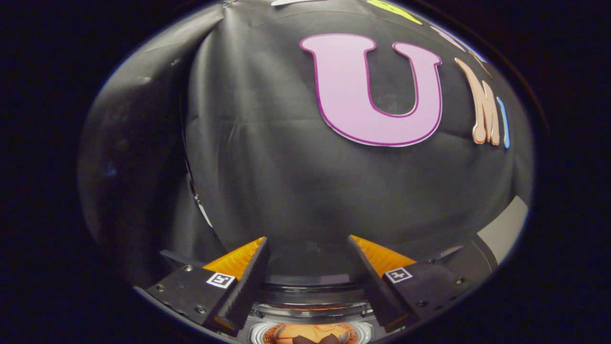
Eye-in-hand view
How far away from the viewer does the surface at x=206, y=111 sit in inches? Just the number. 7.6
Tell me the distance from the viewpoint to the surface at x=389, y=101. Answer in inches. Just the number. 9.4
What distance separates the black cloth wall located at x=286, y=181 from the surface at x=332, y=253 in inches? Just the number. 10.5
does the black cloth wall located at x=286, y=181 sit further than 30 in away from the lens
Reply YES or NO. NO.
How far is the surface at x=240, y=254 from me, looking through this camera in inches? Just the number. 4.1
Who's farther from the camera here, the surface at x=400, y=175 or the surface at x=376, y=268? surface at x=400, y=175
Order the surface at x=332, y=253 and the surface at x=194, y=140 by distance to the camera: which is closest? surface at x=194, y=140
